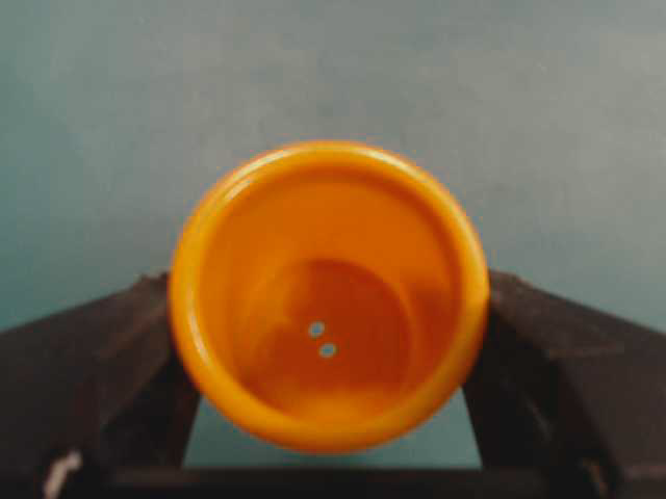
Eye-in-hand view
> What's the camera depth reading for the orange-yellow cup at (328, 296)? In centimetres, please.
Around 15.6cm
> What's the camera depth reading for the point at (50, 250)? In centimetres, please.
Around 22.2cm
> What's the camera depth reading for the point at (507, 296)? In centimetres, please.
Around 11.2cm
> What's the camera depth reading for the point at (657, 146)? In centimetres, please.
Around 23.6cm
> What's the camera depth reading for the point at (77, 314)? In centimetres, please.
Around 9.8cm
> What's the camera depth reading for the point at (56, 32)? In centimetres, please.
Around 26.2cm
